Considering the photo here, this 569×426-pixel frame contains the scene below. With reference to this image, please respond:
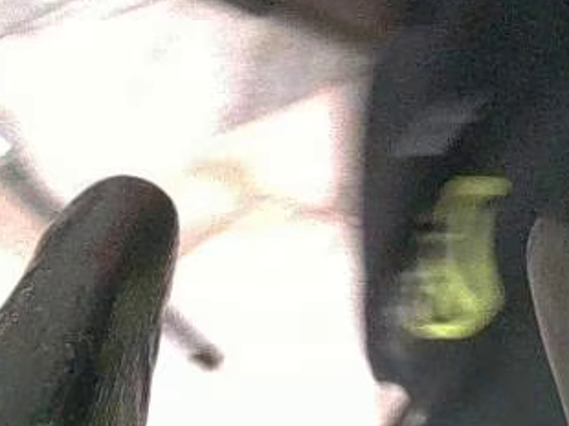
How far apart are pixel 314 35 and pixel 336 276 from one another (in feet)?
1.17

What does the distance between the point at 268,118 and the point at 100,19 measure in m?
0.29

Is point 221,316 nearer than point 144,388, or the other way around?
point 144,388

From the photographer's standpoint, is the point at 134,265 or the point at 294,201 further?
the point at 294,201

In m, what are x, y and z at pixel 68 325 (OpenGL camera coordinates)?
(-0.020, -0.010, -0.067)

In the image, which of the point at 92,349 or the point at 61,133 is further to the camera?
the point at 61,133

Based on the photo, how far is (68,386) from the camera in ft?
0.20

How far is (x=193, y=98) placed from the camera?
96.0 centimetres

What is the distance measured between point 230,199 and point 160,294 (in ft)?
2.63

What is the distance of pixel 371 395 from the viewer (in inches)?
31.67

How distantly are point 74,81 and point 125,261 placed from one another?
940 millimetres

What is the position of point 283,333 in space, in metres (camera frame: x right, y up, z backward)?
(0.000, -0.137, -0.832)

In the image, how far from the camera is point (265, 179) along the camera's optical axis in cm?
90.9

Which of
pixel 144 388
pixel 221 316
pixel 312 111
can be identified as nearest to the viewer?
pixel 144 388

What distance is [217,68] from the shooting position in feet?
3.23

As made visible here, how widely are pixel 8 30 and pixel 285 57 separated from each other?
0.38 metres

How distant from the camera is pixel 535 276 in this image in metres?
0.10

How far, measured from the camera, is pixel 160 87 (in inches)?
38.04

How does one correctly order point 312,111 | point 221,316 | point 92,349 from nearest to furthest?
point 92,349 < point 221,316 < point 312,111

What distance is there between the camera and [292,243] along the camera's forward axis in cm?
87.9

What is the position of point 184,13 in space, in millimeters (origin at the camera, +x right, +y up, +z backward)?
(-141, 280, -1027)

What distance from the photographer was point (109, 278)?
0.249ft

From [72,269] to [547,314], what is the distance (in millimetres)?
63
